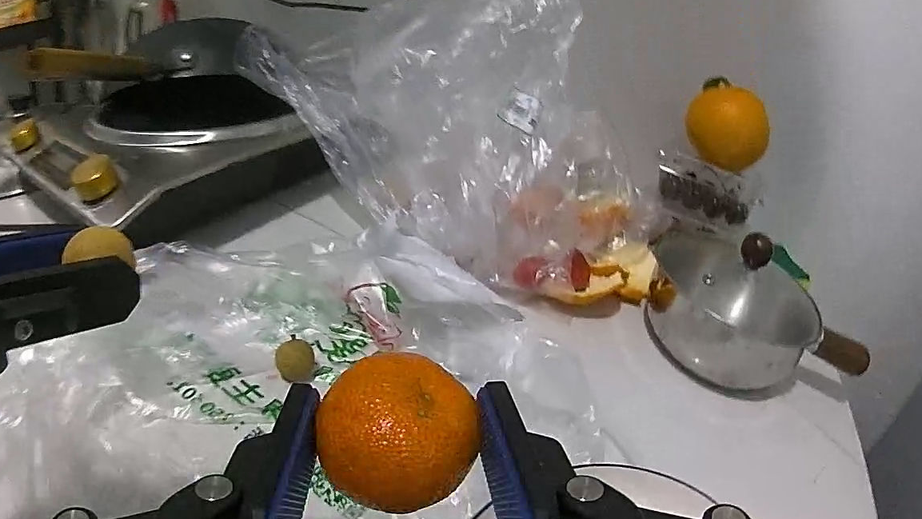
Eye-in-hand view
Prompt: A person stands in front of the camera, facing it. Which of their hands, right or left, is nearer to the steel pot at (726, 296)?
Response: left

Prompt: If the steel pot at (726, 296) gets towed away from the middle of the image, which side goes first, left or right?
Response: right

